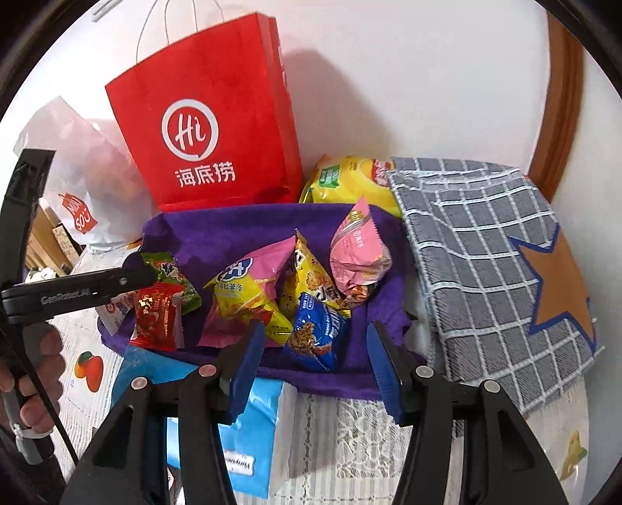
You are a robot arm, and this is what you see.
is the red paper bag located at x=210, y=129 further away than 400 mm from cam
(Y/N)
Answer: N
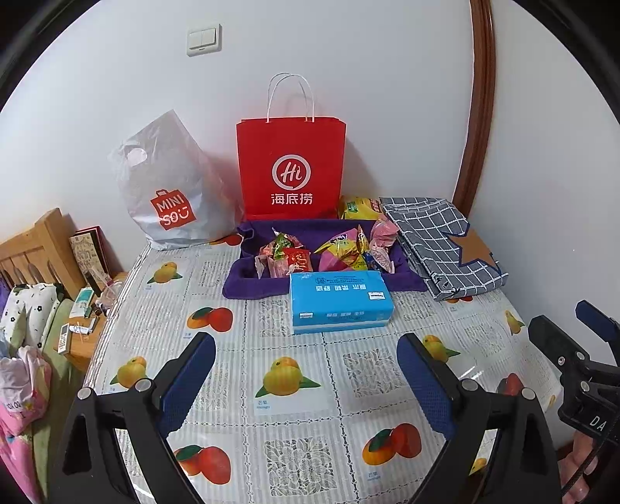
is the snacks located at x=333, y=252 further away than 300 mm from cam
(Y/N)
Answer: Y
